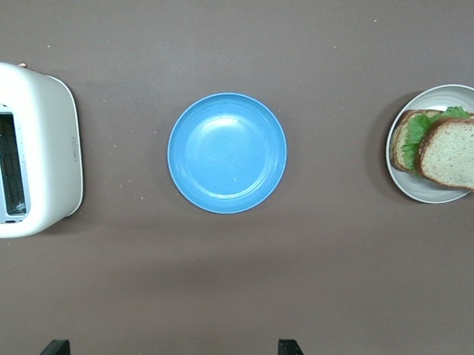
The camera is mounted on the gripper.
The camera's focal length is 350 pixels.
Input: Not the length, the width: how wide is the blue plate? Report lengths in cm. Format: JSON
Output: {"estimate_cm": 19.7}
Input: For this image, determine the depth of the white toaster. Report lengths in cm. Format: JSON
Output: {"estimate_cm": 45.2}
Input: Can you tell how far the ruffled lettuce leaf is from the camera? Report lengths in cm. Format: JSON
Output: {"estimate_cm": 57.0}
